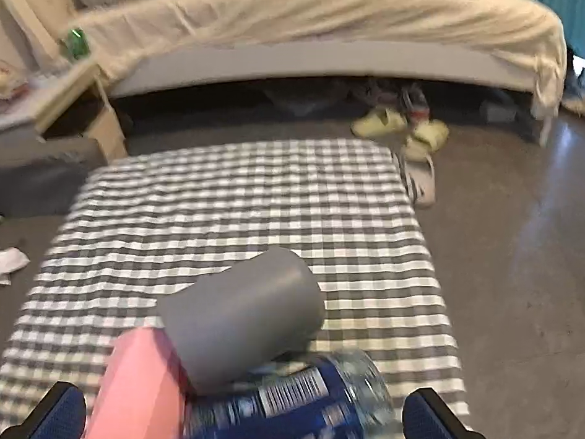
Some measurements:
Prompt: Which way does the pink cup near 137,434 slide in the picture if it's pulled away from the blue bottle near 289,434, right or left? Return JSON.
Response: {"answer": "left"}

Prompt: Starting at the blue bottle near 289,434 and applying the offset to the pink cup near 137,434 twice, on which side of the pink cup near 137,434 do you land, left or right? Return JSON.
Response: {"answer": "left"}

